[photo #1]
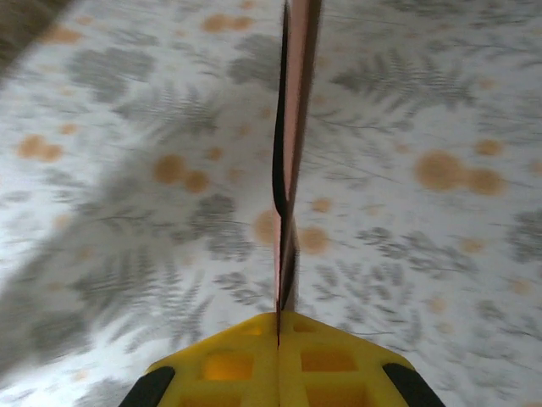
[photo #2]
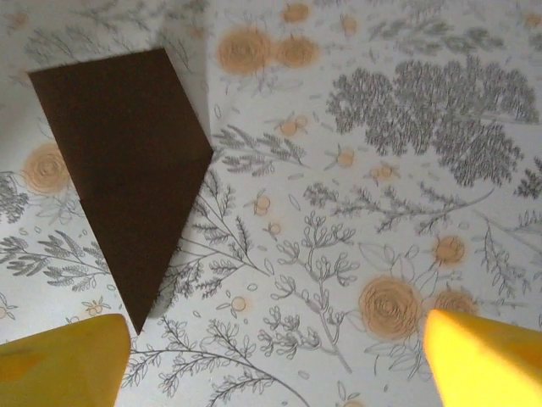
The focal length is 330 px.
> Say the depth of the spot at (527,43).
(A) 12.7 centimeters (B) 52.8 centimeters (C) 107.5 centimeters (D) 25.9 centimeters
(D) 25.9 centimeters
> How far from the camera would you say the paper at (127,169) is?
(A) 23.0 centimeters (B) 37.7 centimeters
(A) 23.0 centimeters
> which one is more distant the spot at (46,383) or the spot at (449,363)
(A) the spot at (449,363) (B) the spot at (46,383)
(A) the spot at (449,363)
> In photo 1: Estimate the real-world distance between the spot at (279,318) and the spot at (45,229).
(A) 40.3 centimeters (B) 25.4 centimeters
(A) 40.3 centimeters
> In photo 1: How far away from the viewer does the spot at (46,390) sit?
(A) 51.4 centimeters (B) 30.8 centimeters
(B) 30.8 centimeters
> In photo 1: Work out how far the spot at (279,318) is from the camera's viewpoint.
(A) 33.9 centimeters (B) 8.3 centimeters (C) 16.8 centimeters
(B) 8.3 centimeters
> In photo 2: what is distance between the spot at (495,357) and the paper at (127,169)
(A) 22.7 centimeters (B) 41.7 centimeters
(A) 22.7 centimeters
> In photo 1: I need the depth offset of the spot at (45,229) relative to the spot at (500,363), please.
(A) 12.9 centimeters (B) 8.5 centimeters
(A) 12.9 centimeters
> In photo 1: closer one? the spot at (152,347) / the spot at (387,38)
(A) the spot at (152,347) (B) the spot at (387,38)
(A) the spot at (152,347)
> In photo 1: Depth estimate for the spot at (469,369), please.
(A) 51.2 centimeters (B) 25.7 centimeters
(B) 25.7 centimeters
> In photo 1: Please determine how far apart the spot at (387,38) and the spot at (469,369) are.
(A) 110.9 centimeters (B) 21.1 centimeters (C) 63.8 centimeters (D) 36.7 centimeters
(D) 36.7 centimeters
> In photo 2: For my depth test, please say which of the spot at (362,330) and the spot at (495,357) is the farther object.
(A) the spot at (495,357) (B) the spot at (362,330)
(B) the spot at (362,330)
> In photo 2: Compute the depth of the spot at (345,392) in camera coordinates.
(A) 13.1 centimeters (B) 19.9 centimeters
(B) 19.9 centimeters
